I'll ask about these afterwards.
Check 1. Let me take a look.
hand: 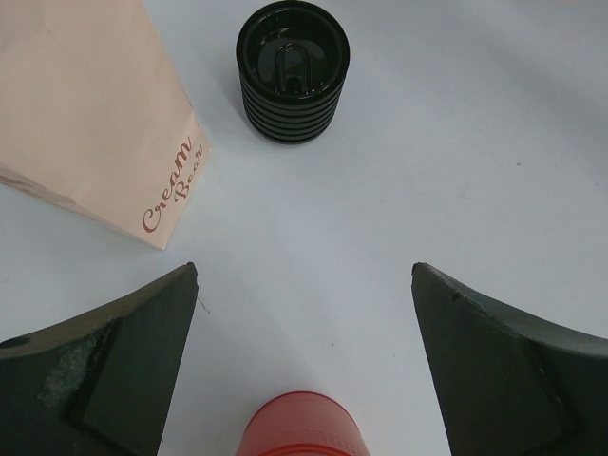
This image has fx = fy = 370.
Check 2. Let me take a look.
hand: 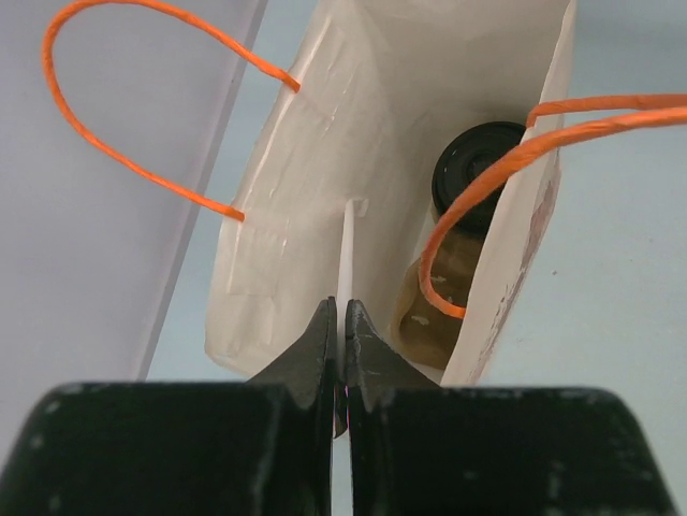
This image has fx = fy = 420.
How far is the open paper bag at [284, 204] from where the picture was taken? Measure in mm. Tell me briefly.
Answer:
Maybe 236 millimetres.
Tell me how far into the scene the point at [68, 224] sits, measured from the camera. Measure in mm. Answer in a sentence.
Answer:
Its depth is about 479 millimetres.
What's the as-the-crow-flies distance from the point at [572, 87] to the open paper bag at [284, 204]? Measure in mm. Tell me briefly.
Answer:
Somewhere around 321 millimetres.
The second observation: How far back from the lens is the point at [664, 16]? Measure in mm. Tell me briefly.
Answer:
About 368 millimetres from the camera.
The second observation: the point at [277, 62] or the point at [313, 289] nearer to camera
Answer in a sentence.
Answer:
The point at [313, 289] is in front.
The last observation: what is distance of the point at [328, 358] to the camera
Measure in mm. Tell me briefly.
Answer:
Around 93 millimetres.
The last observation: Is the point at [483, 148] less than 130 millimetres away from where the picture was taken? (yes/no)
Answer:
No.
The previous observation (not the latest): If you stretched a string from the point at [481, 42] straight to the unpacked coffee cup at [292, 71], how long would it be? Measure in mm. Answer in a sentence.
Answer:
That's roughly 235 millimetres.
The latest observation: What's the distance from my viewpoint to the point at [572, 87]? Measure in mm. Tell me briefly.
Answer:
393 millimetres, roughly.
